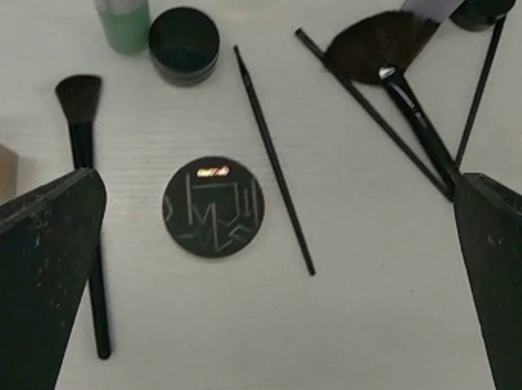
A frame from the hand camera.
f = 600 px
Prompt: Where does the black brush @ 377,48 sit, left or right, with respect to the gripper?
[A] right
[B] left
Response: [A] right

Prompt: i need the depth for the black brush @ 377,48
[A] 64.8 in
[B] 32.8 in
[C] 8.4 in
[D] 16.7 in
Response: [D] 16.7 in

